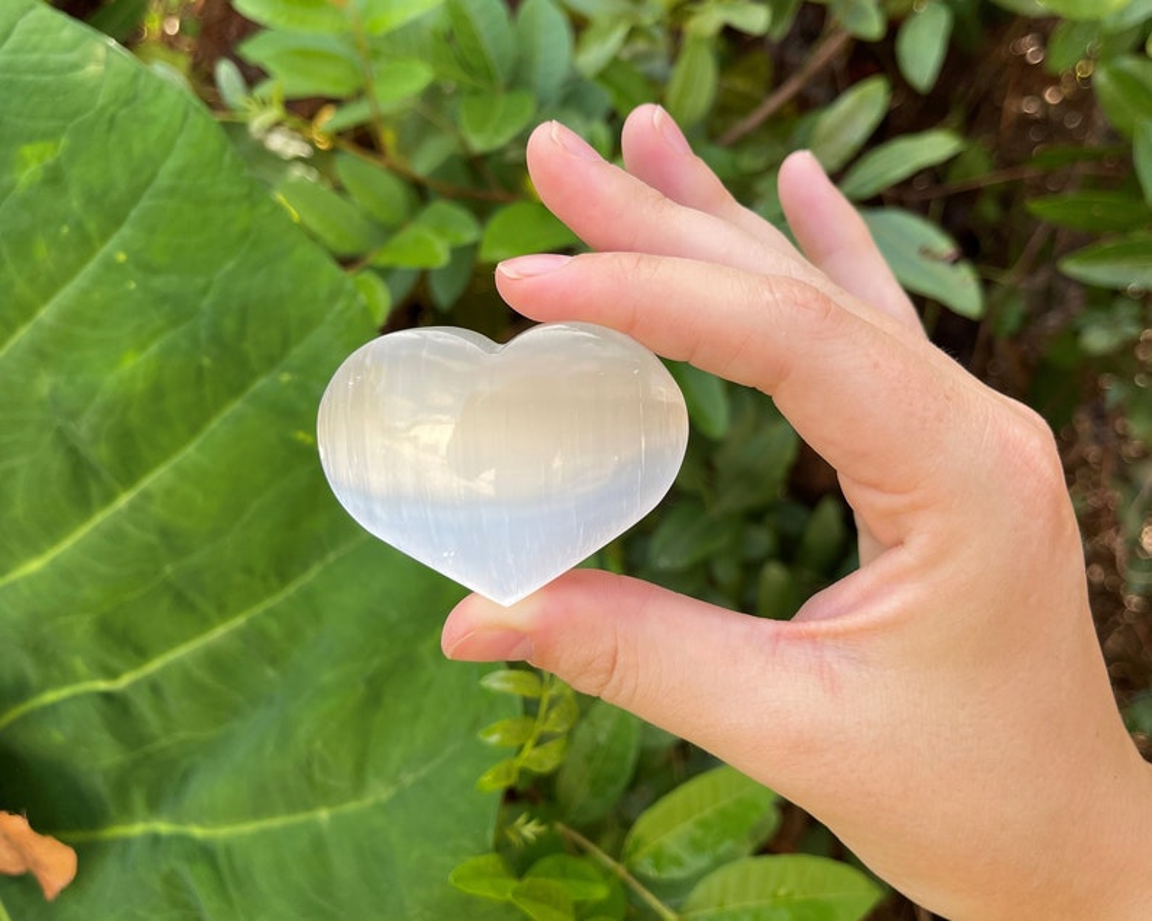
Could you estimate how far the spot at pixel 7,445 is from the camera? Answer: Around 11.5 inches
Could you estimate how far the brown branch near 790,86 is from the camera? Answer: Around 17.2 inches
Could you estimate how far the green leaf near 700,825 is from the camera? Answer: Around 13.3 inches
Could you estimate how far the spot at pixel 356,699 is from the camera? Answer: Around 12.3 inches
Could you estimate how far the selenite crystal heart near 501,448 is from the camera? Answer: Around 9.7 inches
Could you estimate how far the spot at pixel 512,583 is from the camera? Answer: Around 10.2 inches
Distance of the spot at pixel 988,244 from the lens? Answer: Around 21.5 inches
